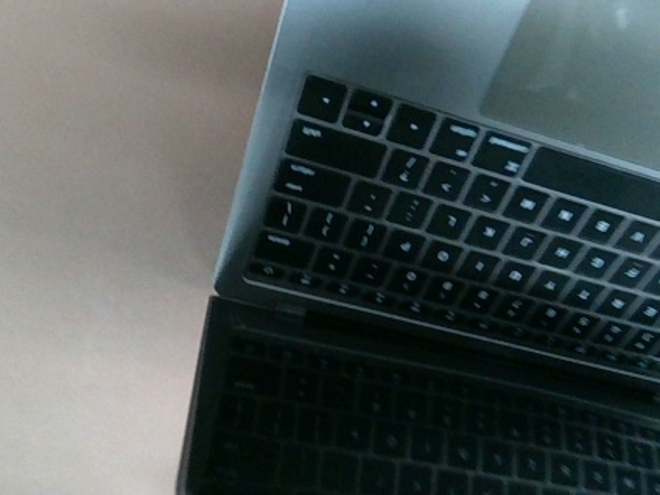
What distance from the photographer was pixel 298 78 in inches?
9.39

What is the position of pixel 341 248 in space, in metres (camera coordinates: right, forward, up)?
(0.005, 0.284, -0.001)

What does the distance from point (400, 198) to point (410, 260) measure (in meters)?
0.034

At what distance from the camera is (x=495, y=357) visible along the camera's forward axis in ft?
1.063

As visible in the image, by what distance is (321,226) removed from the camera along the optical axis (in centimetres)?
27.6

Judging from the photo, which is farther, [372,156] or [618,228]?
[618,228]

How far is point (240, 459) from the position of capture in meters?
0.230

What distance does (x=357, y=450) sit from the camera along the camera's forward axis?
255 millimetres

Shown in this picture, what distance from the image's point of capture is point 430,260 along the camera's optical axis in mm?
287

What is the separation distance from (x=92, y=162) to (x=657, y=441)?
0.317 meters

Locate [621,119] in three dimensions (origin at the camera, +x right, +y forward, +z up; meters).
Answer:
(0.117, 0.251, 0.052)

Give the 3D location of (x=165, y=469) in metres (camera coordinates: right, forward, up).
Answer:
(-0.106, 0.379, -0.144)

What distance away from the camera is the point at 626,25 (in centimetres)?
23.0

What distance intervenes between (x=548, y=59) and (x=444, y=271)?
10.4cm

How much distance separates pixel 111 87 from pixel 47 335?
0.147m

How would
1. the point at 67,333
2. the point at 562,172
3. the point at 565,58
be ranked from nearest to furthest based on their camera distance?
1. the point at 565,58
2. the point at 562,172
3. the point at 67,333

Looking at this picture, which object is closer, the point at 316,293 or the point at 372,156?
the point at 372,156

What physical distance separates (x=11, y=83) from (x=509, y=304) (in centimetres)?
24.7

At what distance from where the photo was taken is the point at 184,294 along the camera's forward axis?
0.988 feet

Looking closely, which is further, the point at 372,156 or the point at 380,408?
the point at 380,408

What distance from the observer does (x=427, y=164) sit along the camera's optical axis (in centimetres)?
25.9

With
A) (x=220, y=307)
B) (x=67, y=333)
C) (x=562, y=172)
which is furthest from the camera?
(x=67, y=333)
